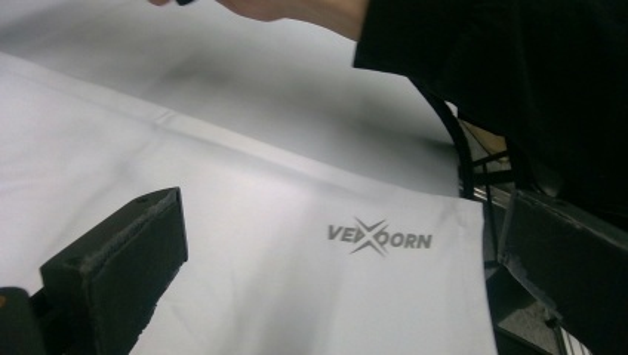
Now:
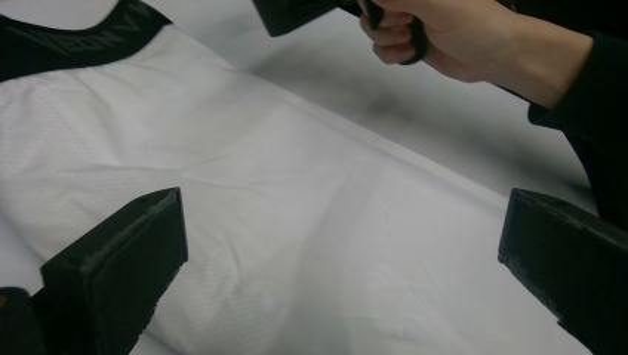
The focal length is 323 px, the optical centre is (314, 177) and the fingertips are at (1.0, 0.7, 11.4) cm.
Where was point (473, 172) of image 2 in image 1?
[304, 143]
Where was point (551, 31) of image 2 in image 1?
out of view
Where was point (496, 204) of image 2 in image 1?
[330, 180]
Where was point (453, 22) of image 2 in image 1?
out of view
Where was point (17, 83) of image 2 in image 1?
out of view
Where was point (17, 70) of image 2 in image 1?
out of view
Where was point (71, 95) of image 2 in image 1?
out of view
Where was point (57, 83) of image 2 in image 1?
out of view
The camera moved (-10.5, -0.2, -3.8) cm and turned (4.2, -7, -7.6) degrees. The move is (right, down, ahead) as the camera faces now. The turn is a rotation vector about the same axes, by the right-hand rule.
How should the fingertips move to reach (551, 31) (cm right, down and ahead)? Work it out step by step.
Same point in image 1: out of view, so can't triangulate
Estimated depth ≈ 21.9 cm
Right of the camera ≈ 16.3 cm
Down from the camera ≈ -10.0 cm
From the fingertips = (right, down, depth) - fingertips = (16.3, -10.0, 21.9) - (1.0, 0.7, 11.4) = (15.3, -10.7, 10.5) cm
If I closed now, would that point be between the fingertips? no
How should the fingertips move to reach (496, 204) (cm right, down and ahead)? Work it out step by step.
Same point in image 1: (330, 180)
Lens distortion: small
Corrected for the turn = (330, 180) rotated by (-4.2, 7, 7.6) degrees = (368, 209)
Shift in x = 368 - 496 = -128 px
Pixels from centre = 368 - 314 = 54 px
Depth = (focal length * move right - pixels from centre * move ahead) / shift = (323 * (-10.5) - 54 * (-3.8)) / (-128) = (-3391.5 - (-205.2)) / (-128) = -3186.3 / (-128) = 24.9 cm
Right of the camera ≈ 14.3 cm
Down from the camera ≈ 2.1 cm
From the fingertips = (right, down, depth) - fingertips = (14.3, 2.1, 24.9) - (1.0, 0.7, 11.4) = (13.3, 1.4, 13.5) cm
If I closed now, would that point be between the fingertips? no
